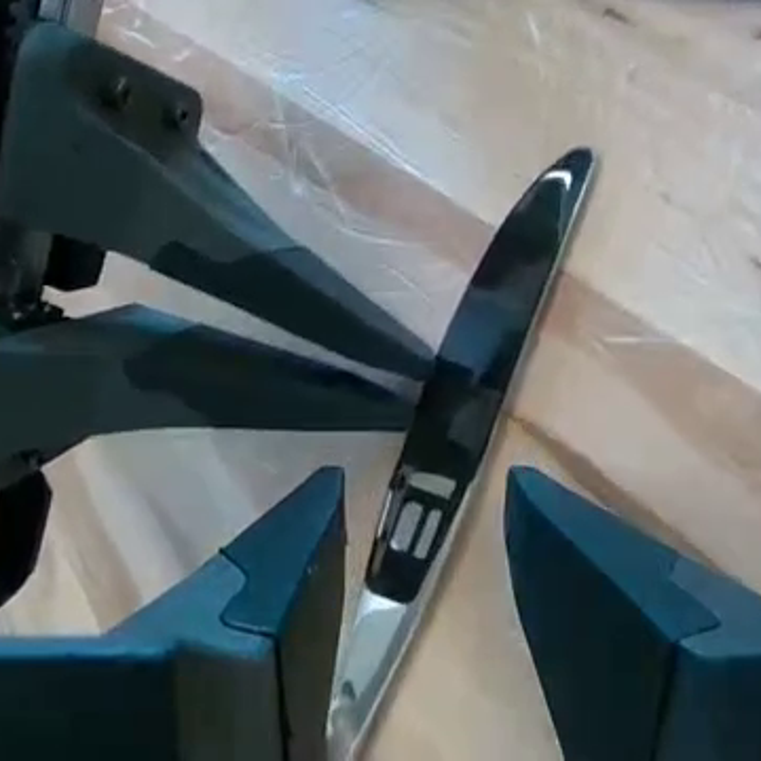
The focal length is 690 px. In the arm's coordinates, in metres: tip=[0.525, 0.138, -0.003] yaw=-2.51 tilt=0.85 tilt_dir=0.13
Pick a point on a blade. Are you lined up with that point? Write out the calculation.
Blade: pixel (508, 286)
Where the gripper would land if it went straight down: (458, 494)
Offset right in the picture ≈ 0.010 m
Offset up in the picture ≈ 0.032 m
Picture right, in the arm's axes = (cos(yaw), sin(yaw)) = (cos(-2.51), sin(-2.51)) = (-0.807, -0.590)
Picture up, in the arm's axes = (-sin(yaw), cos(yaw)) = (0.590, -0.807)
Move = offset right · picture right + offset up · picture up = 0.010 · (-0.807, -0.590) + 0.032 · (0.590, -0.807) = (0.011, -0.032) m
New position = tip + move = (0.525, 0.138) + (0.011, -0.032) = (0.536, 0.106) m
Distance to move = √(0.011² + (-0.032)²) = 0.034 m
Lined up (within 0.02 m)? 0.034 ≥ 0.02, so no
